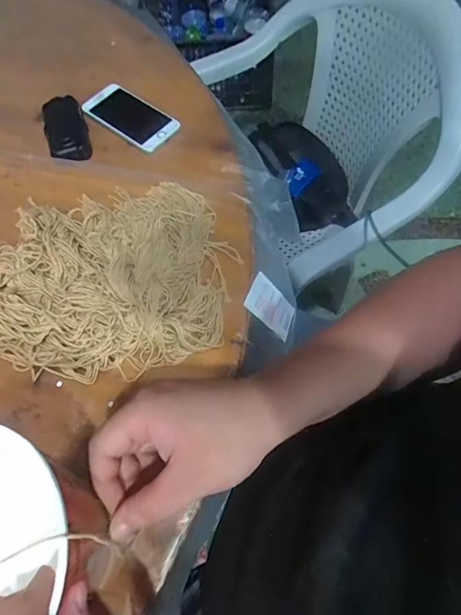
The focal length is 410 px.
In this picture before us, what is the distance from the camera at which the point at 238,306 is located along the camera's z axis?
0.425 m

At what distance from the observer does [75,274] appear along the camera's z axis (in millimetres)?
422

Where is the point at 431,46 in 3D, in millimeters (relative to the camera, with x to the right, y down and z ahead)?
(323, -421, 654)

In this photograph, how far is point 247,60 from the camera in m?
0.963

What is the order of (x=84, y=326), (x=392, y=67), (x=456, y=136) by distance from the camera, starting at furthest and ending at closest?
1. (x=456, y=136)
2. (x=392, y=67)
3. (x=84, y=326)

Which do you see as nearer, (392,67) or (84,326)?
(84,326)

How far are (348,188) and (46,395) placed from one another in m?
0.736

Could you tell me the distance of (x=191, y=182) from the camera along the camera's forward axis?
488mm

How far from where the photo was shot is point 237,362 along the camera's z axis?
1.316 feet

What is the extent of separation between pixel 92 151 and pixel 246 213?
22.0 cm

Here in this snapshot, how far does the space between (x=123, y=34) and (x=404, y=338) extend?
61.0 centimetres

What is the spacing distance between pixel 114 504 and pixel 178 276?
22.0cm

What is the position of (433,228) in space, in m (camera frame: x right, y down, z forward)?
(0.691, -0.268, 1.383)

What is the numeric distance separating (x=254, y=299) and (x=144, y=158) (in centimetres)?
23.5

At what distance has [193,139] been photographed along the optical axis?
0.524 meters

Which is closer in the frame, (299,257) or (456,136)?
(299,257)

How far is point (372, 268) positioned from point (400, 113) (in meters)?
0.618

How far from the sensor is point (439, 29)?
0.637 m

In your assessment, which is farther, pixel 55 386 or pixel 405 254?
pixel 405 254

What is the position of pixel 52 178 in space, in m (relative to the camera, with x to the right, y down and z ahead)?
(-0.219, -0.159, 0.501)

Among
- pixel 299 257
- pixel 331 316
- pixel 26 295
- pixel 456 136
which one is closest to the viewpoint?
pixel 26 295

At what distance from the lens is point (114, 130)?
1.735ft

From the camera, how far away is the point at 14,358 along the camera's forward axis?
0.398 meters
